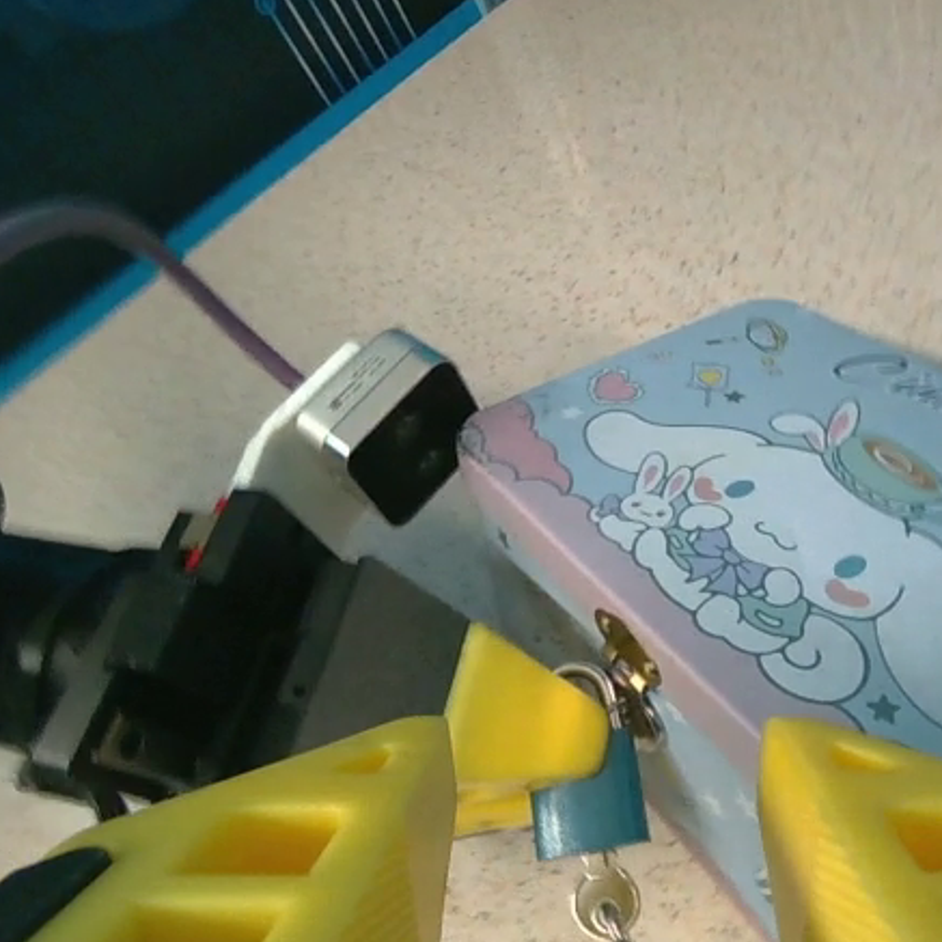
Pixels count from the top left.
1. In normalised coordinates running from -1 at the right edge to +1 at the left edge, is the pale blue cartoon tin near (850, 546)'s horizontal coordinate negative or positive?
Negative
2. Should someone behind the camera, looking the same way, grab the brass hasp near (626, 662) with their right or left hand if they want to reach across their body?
Left
